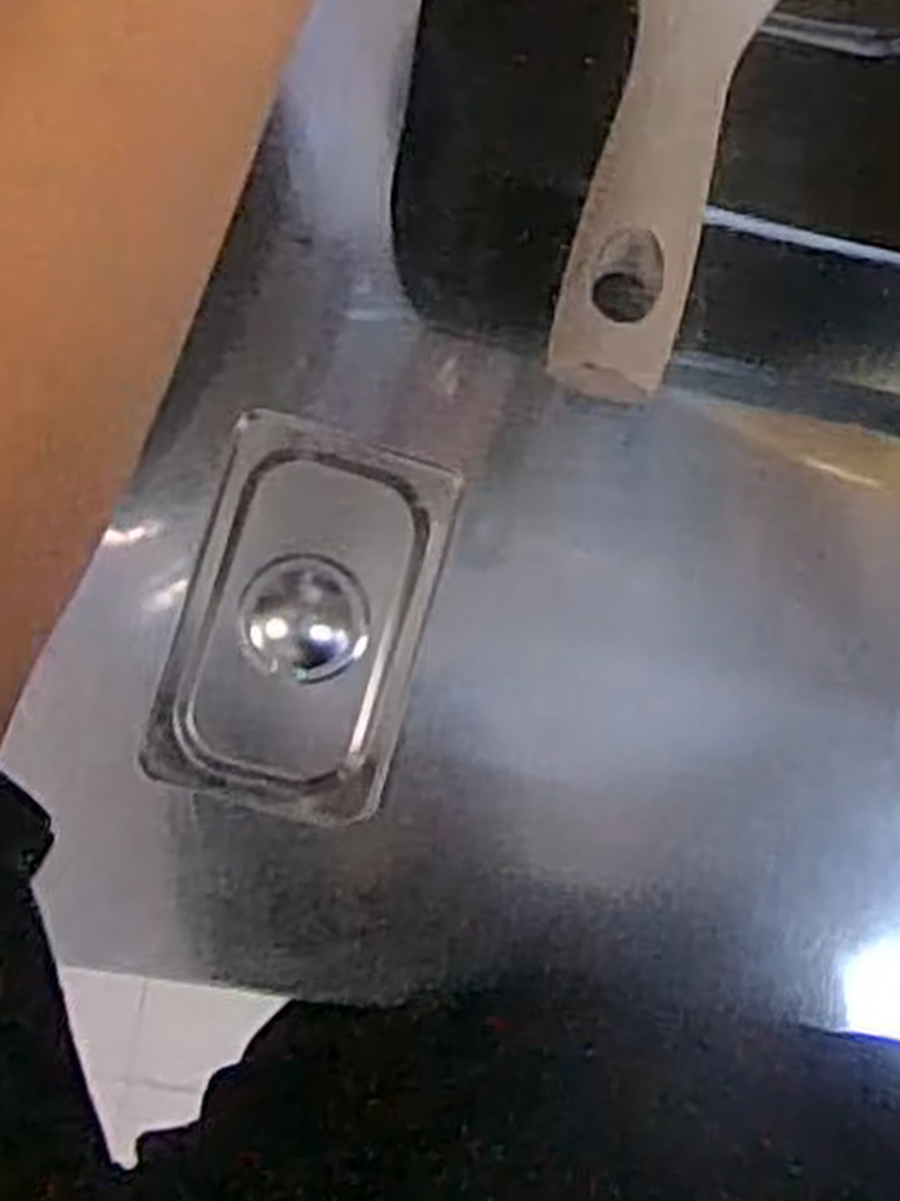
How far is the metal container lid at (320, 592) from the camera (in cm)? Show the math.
Edge pixels: (359, 440), (252, 810)
True size ≈ 17.5 cm
Apparent size = √((359 - 252)² + (810 - 440)²) = 385 px
Focal length ≈ 1350 px
Distance = focal length × true size / apparent size = 1350 × 17.5 / 385 = 61.4 cm
